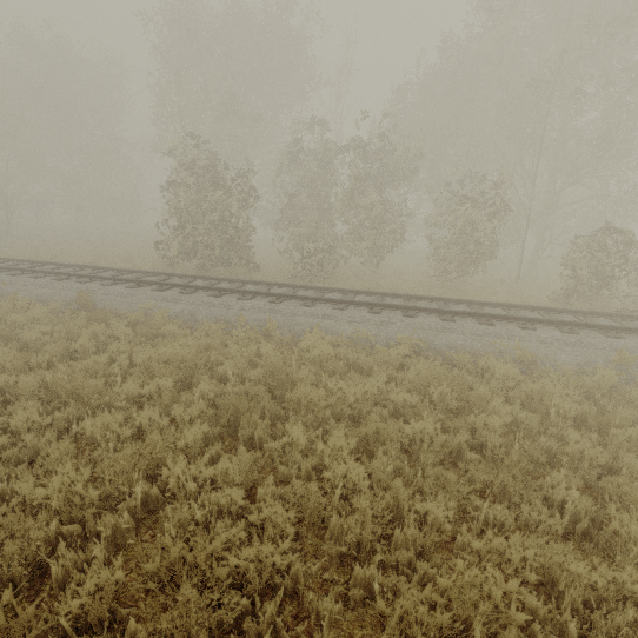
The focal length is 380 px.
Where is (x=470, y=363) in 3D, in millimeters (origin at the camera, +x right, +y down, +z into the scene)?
(3231, 955, 8060)

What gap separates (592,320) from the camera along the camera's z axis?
10.7 meters

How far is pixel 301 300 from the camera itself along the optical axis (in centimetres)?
1142

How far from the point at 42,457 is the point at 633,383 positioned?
35.0 ft

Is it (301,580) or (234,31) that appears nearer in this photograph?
(301,580)

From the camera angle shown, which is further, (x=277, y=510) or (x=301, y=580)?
(x=277, y=510)

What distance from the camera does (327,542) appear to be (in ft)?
11.9

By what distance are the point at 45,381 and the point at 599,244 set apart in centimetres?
1621

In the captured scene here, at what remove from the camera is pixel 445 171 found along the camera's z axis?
69.8 ft

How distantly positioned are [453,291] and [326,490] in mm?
13089

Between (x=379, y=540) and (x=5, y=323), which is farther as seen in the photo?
(x=5, y=323)

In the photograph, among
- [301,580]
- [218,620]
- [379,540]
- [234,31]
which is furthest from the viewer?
[234,31]

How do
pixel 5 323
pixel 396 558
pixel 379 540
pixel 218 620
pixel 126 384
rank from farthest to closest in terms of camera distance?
pixel 5 323 > pixel 126 384 > pixel 379 540 > pixel 396 558 > pixel 218 620

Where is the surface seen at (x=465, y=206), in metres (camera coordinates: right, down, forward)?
(5.62, -4.29, 14.66)

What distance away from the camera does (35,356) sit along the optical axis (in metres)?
7.59

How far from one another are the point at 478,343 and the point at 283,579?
718cm

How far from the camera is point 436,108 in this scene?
24.8 meters

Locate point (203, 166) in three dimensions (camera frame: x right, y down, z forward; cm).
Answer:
(-508, -665, 1666)

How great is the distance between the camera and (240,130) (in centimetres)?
2513

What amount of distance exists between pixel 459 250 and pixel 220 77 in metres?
19.5

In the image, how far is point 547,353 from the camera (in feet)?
28.3
